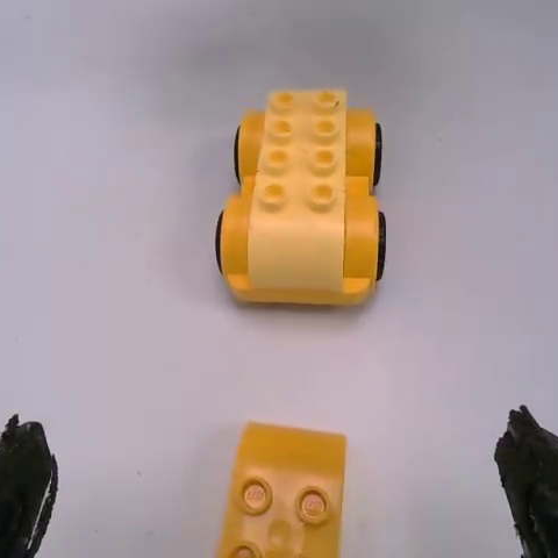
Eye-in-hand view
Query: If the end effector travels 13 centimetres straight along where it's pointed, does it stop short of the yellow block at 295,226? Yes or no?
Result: No.
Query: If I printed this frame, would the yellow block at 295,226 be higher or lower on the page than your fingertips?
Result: Higher.
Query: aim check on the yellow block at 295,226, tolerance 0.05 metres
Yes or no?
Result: Yes.
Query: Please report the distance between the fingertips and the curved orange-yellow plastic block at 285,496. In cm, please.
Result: 3.7 centimetres.
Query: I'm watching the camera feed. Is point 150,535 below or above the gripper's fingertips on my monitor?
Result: Below.
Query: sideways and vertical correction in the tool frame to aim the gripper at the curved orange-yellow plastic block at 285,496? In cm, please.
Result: Right: 0.5 centimetres; down: 3.4 centimetres.
